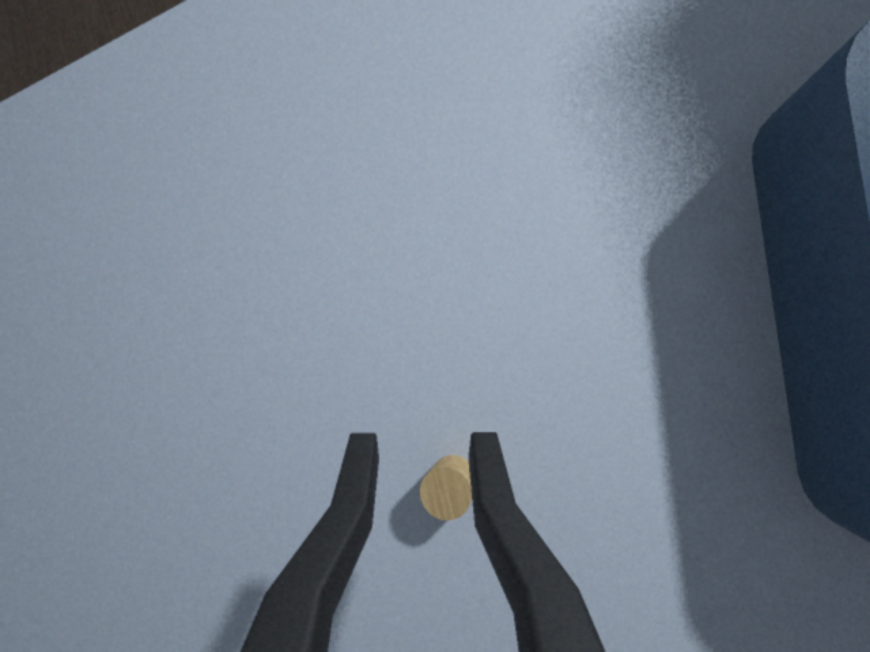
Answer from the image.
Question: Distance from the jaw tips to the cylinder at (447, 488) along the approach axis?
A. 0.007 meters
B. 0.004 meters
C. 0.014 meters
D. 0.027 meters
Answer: D

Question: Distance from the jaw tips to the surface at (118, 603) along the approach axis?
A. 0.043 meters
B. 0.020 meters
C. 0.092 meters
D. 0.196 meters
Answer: B

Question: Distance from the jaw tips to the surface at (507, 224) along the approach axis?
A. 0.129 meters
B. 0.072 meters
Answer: A

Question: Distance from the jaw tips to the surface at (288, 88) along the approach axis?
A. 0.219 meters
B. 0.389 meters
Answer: A

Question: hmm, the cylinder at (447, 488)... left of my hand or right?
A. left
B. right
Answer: B

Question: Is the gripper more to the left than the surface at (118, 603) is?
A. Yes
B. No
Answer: B

